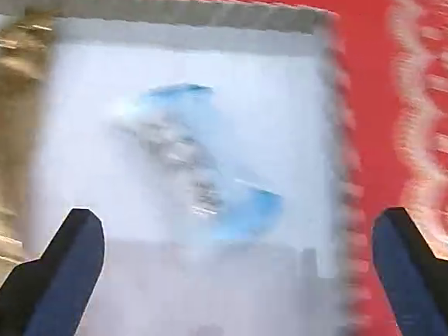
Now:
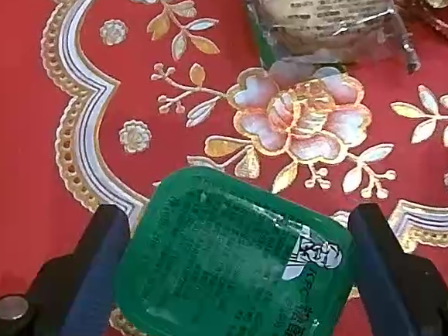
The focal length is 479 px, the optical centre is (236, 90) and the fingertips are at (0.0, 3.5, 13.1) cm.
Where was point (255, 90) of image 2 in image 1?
out of view
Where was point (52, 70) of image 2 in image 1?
[396, 87]
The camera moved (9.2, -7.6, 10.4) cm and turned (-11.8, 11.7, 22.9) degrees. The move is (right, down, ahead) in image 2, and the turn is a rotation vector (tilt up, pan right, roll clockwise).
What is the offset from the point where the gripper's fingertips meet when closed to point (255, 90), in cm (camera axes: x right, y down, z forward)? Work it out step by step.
Same point in image 1: out of view, so can't triangulate
Depth ≈ 17.2 cm
Right of the camera = (x − centre x) × depth ÷ focal length = (255 − 236) × 17.2 ÷ 479 = 0.7 cm
Down from the camera = (y − centre y) × depth ÷ focal length = (90 − 90) × 17.2 ÷ 479 = 0.0 cm
Offset = (right, down, depth) − fingertips = (0.7, 0.0, 17.2) − (0.0, 3.5, 13.1) = (0.7, -3.5, 4.1) cm
Between the fingers? no
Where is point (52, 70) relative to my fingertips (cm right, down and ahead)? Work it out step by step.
Same point in image 1: (396, 87)
Lens distortion: too large to triangulate
Depth ≈ 17.3 cm
Right of the camera ≈ -7.0 cm
Down from the camera ≈ -0.8 cm
Offset = (right, down, depth) − fingertips = (-7.0, -0.8, 17.3) − (0.0, 3.5, 13.1) = (-7.0, -4.3, 4.2) cm
Between the fingers? no
